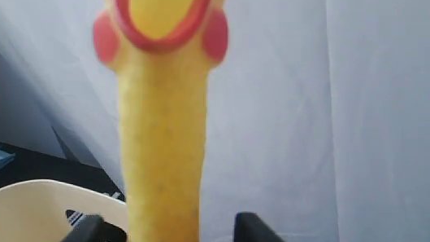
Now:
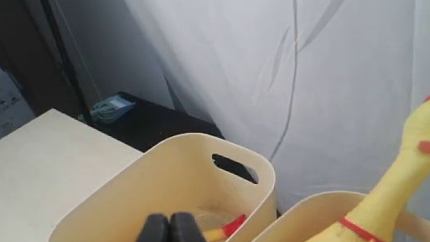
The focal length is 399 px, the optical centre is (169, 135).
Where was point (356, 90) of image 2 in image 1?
[259, 101]
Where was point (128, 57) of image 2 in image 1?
[5, 100]
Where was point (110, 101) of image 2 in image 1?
out of view
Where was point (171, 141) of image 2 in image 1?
[1, 193]
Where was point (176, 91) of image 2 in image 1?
[62, 135]
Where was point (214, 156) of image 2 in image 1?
[69, 212]
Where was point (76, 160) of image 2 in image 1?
out of view
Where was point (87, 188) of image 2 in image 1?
out of view
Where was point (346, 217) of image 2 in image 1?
out of view
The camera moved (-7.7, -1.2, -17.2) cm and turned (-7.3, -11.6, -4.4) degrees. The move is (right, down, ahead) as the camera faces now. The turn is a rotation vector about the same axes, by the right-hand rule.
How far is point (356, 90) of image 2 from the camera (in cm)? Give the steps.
In image 1: (259, 101)
Lens distortion: small
With the camera's turn undone = (259, 101) rotated by (7.3, 11.6, 4.4) degrees = (357, 55)
Shift in y = 55 − 90 = -35 px
Pixels from centre = 55 − 135 = -80 px
Depth = (focal length × move down − pixels from centre × move ahead) / shift = (399 × (-1.2) − (-80) × (-17.2)) / (-35) = (-478.8 − 1376) / (-35) = -1854.8 / (-35) = 53.0 cm
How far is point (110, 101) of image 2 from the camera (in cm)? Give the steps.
In image 1: out of view, so can't triangulate
Depth ≈ 138.8 cm
